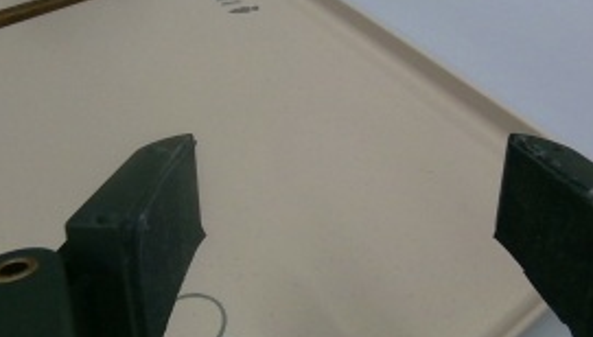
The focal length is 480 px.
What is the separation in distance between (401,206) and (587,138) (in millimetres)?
108

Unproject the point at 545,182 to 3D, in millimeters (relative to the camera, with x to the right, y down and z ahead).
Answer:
(45, 3, 83)

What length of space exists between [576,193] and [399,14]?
0.265 metres

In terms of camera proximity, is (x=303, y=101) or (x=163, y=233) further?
(x=303, y=101)

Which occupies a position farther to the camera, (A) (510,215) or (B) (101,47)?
(B) (101,47)

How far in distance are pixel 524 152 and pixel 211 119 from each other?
18.4 centimetres

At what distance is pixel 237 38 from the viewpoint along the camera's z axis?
29.8 centimetres

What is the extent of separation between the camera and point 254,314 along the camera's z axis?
177 millimetres

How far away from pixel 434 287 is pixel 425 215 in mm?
33

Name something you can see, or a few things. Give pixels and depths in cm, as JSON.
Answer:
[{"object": "chopsticks", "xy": [47, 3], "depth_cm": 33.2}]

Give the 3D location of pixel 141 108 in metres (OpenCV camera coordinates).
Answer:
(-0.083, -0.032, 0.259)

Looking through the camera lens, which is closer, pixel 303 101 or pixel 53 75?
pixel 303 101

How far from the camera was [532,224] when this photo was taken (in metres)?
0.088

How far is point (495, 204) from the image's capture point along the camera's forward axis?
20.2 cm

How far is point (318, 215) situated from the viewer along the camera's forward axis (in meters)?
0.204

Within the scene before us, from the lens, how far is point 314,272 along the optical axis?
18.6 cm

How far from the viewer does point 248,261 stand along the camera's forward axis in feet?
0.629

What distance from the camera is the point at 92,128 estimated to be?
9.84 inches
